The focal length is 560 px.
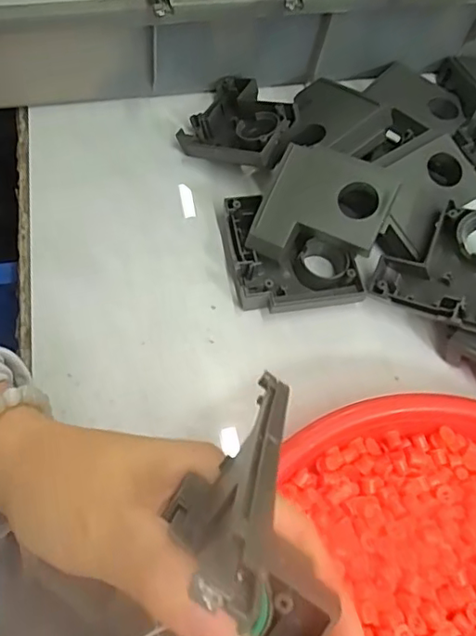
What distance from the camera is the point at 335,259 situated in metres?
0.367

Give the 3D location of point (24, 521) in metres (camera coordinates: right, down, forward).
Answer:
(-0.071, 0.065, 0.190)

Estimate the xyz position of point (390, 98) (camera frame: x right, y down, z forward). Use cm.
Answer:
(11.8, -17.2, 42.2)

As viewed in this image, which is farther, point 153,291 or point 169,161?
point 169,161

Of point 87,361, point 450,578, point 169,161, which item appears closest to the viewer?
point 450,578

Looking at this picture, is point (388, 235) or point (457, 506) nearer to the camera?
point (457, 506)

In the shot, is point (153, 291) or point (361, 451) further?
point (153, 291)

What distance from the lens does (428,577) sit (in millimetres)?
285

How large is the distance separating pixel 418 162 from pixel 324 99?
0.288ft

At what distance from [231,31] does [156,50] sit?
0.178ft

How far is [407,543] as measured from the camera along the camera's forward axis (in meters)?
0.284

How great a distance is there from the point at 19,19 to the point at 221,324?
0.230 meters

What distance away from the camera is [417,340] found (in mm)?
362

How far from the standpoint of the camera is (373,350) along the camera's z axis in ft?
1.172

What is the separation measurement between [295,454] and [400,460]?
2.27 inches

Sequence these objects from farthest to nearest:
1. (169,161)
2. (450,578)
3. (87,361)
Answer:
(169,161) → (87,361) → (450,578)

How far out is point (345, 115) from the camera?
382mm

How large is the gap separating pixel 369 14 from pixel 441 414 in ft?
0.900

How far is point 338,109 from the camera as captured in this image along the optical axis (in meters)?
0.392

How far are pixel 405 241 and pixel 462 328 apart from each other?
0.062m

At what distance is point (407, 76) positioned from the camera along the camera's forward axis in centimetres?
43.3

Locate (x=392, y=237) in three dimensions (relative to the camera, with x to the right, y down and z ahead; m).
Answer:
(0.097, -0.054, 0.357)

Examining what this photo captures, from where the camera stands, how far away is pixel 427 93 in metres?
0.429
